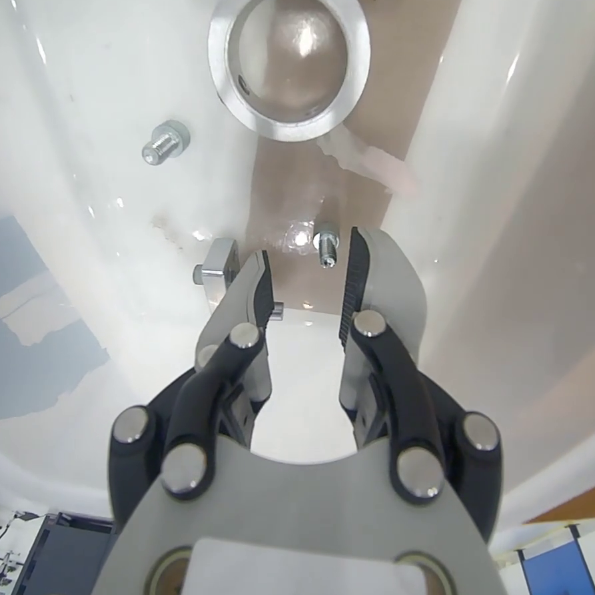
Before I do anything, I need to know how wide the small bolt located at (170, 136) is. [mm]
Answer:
Approximately 13 millimeters.
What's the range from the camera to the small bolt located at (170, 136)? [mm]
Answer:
Approximately 120 millimeters.
